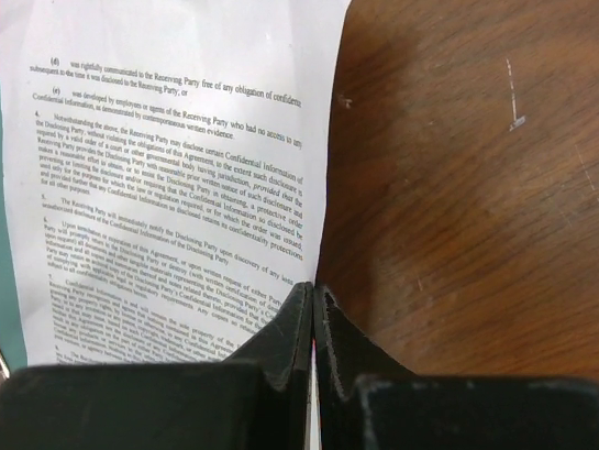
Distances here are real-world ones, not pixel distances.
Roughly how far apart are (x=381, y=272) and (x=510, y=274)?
4.7 centimetres

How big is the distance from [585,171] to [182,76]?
156 mm

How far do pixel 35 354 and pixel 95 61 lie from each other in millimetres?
178

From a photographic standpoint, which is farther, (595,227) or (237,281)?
(237,281)

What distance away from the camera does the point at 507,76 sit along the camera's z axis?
0.457ft

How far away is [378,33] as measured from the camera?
0.150 m

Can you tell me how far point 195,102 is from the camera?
183mm

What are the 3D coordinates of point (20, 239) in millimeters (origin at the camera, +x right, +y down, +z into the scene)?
(-155, 8, 245)

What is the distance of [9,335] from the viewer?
267mm

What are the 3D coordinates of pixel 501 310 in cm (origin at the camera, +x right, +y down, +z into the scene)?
(7.6, 3.2, 15.8)

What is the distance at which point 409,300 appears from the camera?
16.9 centimetres

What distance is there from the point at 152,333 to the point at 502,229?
0.573 feet

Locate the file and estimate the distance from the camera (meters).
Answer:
(178, 167), 0.194 meters

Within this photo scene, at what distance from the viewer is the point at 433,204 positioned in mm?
158

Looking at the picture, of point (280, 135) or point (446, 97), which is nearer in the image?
point (446, 97)

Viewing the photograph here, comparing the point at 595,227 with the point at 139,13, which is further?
the point at 139,13

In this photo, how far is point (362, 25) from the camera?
152 mm

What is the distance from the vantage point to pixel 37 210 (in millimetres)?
235
